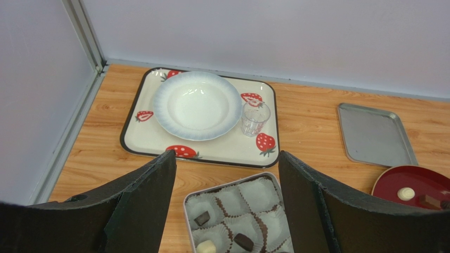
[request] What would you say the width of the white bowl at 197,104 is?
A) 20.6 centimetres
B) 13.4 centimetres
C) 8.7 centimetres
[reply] A)
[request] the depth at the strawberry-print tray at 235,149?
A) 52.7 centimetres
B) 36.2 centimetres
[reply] A)
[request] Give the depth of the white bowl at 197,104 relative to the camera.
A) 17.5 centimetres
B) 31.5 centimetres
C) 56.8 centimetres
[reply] C)
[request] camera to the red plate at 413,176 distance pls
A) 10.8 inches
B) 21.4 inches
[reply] B)
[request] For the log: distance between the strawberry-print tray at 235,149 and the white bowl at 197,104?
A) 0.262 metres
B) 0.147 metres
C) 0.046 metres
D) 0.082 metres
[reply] B)
